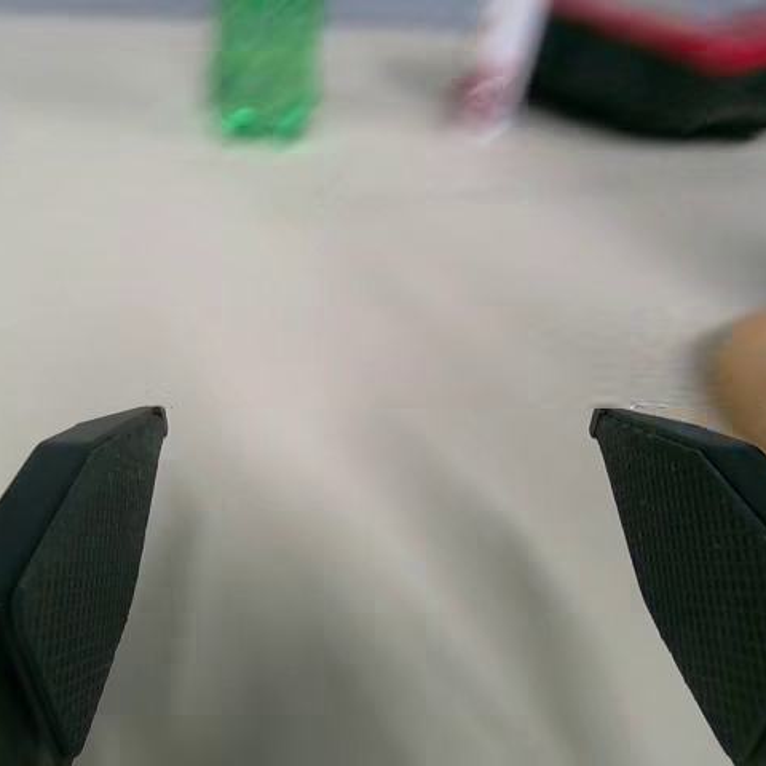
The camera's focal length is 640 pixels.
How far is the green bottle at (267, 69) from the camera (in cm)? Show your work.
True span ≈ 5.9 cm
Endpoints: (208, 66), (318, 72)
Span in pixels = √((318 - 208)² + (72 - 66)²) = 110 px
Distance = focal length × true span / span in pixels = 640 × 5.9 / 110 = 34.3 cm
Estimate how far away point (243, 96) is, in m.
0.333
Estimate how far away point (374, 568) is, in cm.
14.4
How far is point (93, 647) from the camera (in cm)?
7.1
